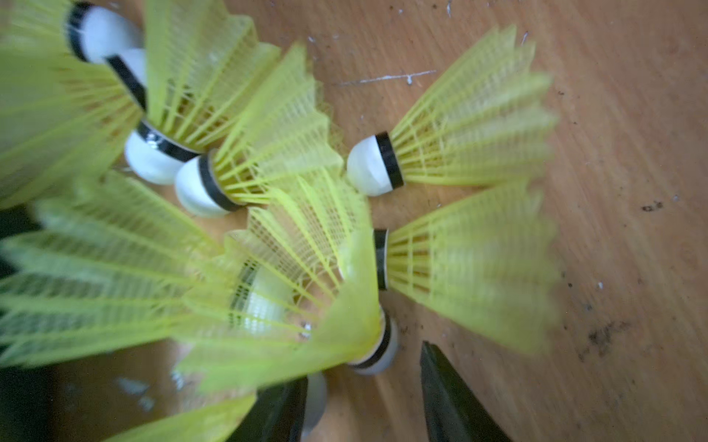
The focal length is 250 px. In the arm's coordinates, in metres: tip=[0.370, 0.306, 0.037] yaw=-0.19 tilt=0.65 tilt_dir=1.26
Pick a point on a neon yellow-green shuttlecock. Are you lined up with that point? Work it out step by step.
Neon yellow-green shuttlecock: at (70, 114)
Going straight down, the gripper lands at: (351, 342)
Offset right in the picture ≈ -0.129 m
Offset up in the picture ≈ 0.095 m
Picture right, in the arm's axes = (cos(yaw), sin(yaw)) = (cos(-0.19), sin(-0.19)) = (0.982, -0.189)
Picture up, in the arm's axes = (-sin(yaw), cos(yaw)) = (0.189, 0.982)
Move = offset right * picture right + offset up * picture up = -0.129 * (0.982, -0.189) + 0.095 * (0.189, 0.982) = (-0.109, 0.118) m
New position = tip + move = (0.370, 0.306) + (-0.109, 0.118) = (0.261, 0.424) m
Length of the move = sqrt((-0.109)^2 + 0.118^2) = 0.161 m
Lined up (within 0.02 m)? 0.161 >= 0.02, so no
